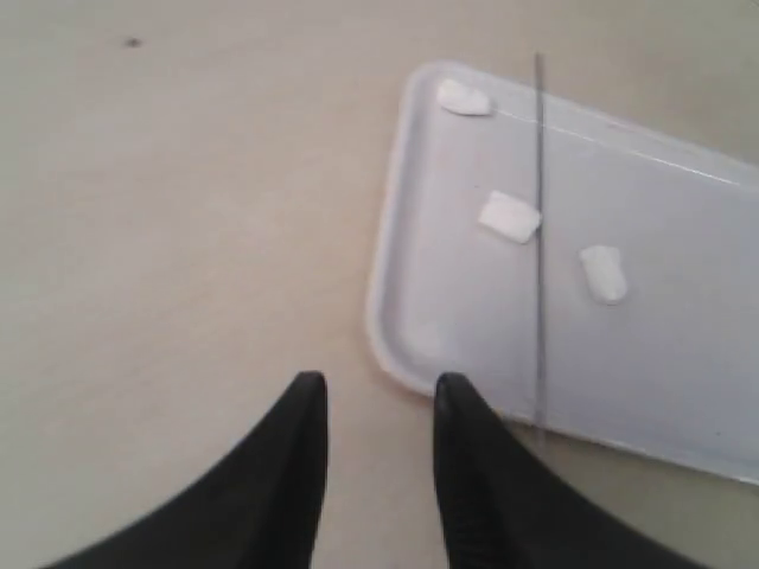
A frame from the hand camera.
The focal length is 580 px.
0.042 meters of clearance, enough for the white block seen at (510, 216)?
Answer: Yes
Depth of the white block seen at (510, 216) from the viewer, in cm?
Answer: 30.1 centimeters from the camera.
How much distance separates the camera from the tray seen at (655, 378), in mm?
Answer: Roughly 282 millimeters.
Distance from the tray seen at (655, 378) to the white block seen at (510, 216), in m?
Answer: The distance is about 0.104 meters.
